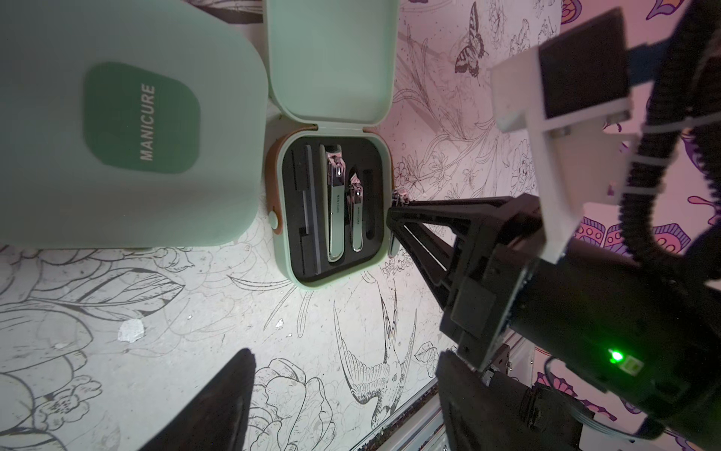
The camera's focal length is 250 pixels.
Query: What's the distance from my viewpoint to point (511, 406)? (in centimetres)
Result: Roughly 39.3 cm from the viewpoint.
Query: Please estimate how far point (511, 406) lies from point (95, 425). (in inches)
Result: I get 19.6 in.
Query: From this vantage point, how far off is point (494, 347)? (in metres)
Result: Roughly 0.126 m from the viewpoint.
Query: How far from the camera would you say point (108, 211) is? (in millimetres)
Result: The camera is 107 mm from point (108, 211).
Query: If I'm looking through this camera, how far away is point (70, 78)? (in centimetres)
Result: 9.6 cm or so.
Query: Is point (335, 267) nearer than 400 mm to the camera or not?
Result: Yes
